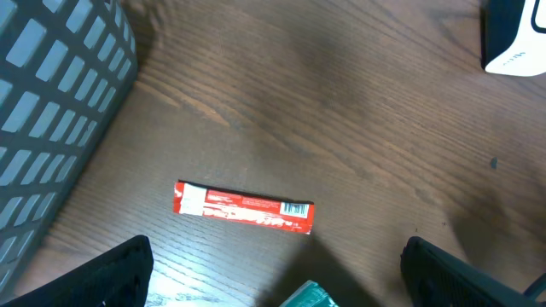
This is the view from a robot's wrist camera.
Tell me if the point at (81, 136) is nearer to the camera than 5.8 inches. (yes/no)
no
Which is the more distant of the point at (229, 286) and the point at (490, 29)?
the point at (490, 29)
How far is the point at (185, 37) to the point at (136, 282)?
12.5 inches
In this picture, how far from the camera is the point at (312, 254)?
12.6 inches
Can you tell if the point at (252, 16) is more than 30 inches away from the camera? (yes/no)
no
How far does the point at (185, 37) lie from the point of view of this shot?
13.3 inches
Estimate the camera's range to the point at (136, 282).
3.4 inches
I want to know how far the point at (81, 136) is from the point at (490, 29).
20.2 inches
